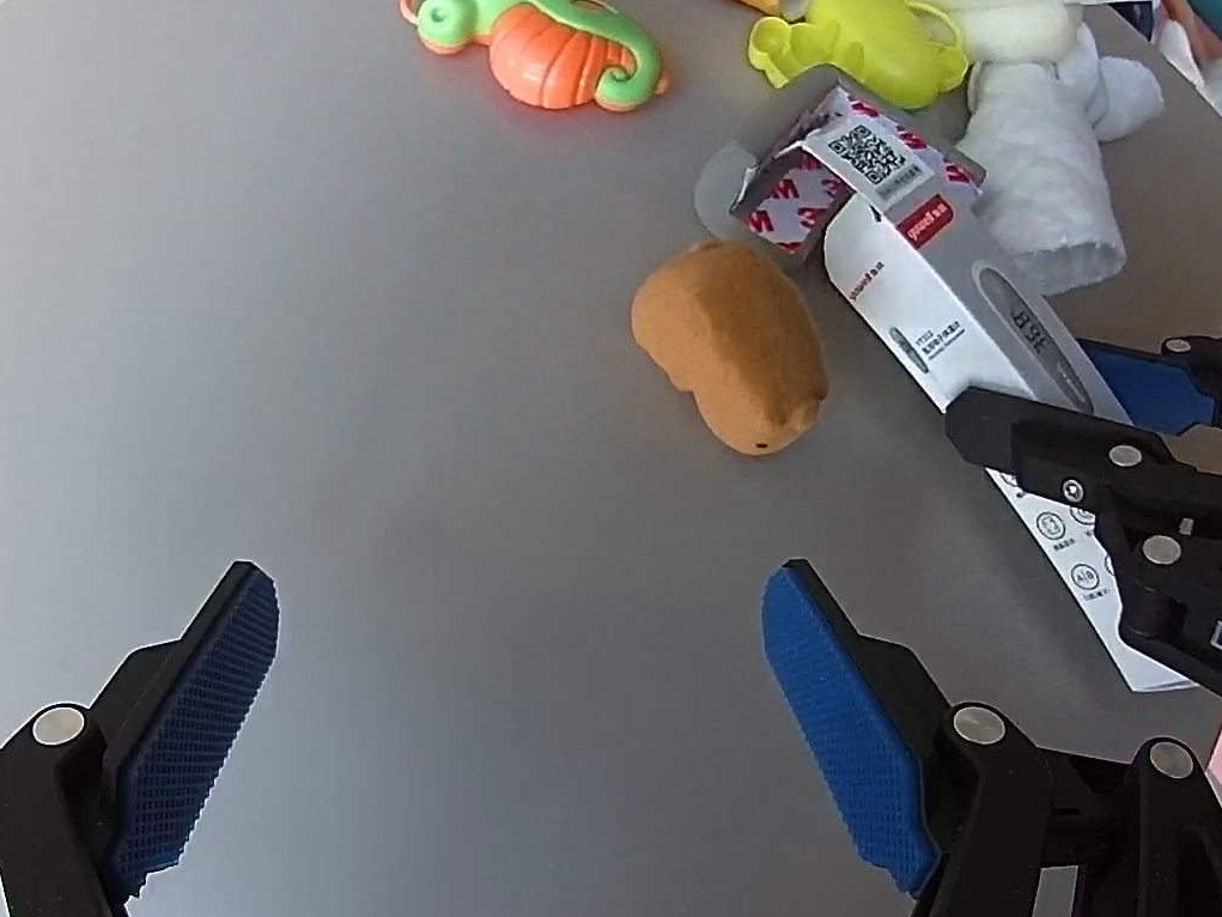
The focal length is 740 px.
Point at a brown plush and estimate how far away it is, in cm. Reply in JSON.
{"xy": [716, 315], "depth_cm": 13.9}
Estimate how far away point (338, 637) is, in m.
0.14
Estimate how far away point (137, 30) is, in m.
0.21
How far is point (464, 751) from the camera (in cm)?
12.9
